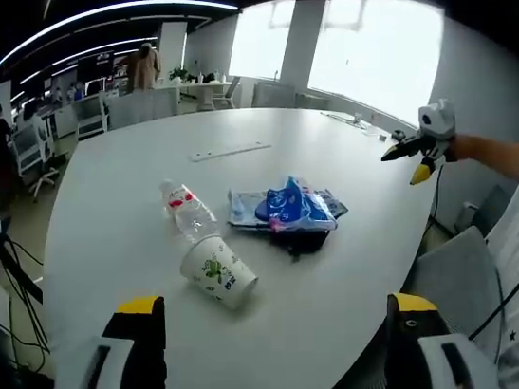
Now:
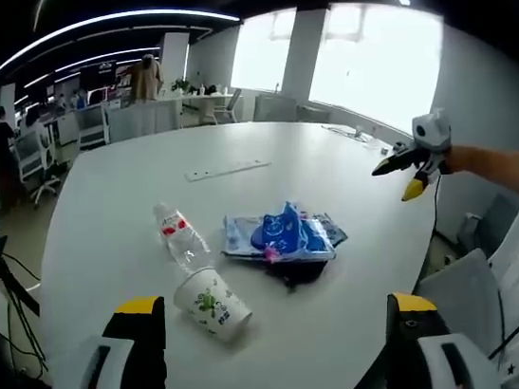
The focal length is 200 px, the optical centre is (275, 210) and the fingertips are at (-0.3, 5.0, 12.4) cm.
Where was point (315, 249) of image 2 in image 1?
[318, 219]
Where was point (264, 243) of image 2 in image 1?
[268, 215]
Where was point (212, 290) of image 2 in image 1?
[218, 256]
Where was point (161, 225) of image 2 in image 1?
[168, 198]
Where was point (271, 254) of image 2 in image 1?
[276, 224]
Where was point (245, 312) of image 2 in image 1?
[251, 277]
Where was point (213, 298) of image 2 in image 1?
[220, 264]
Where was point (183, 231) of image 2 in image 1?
[190, 203]
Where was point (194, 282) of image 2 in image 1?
[200, 249]
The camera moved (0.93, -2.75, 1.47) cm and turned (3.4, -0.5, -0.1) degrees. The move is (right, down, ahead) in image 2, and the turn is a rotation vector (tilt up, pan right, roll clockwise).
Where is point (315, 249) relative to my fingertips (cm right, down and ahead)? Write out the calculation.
In image 1: (318, 219)
Lens distortion: too large to triangulate
Depth ≈ 30.9 cm
Right of the camera ≈ 6.4 cm
Down from the camera ≈ 6.3 cm
From the fingertips = (right, down, depth) - fingertips = (6.4, 6.3, 30.9) - (-0.3, 5.0, 12.4) = (6.7, 1.3, 18.5) cm
If I closed now, would that point be between the fingertips? no
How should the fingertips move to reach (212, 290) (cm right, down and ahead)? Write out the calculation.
In image 1: (218, 256)
Lens distortion: too large to triangulate
Depth ≈ 21.2 cm
Right of the camera ≈ -7.5 cm
Down from the camera ≈ 9.4 cm
From the fingertips = (right, down, depth) - fingertips = (-7.5, 9.4, 21.2) - (-0.3, 5.0, 12.4) = (-7.2, 4.4, 8.8) cm
If I closed now, would that point be between the fingertips? no
